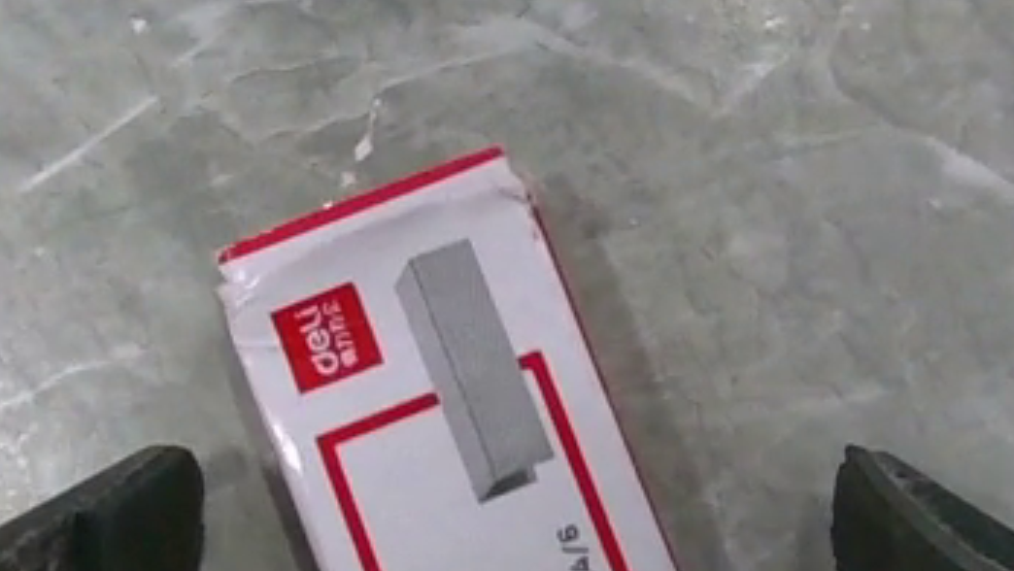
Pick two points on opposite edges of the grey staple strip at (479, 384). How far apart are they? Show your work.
Actual size ≈ 2.8 cm
Endpoints: (425, 252), (520, 484)
Apparent size = √((520 − 425)² + (484 − 252)²) = 251 px
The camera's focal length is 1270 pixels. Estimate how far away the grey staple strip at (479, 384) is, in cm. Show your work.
Depth = focal length × actual size / apparent size = 1270 × 2.8 / 251 = 14.2 cm
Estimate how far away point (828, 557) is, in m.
0.155
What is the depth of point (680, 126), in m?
0.161
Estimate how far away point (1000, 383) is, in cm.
15.7
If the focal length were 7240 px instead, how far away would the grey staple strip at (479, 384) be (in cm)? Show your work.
Depth = focal length × actual size / apparent size = 7240 × 2.8 / 251 = 80.8 cm
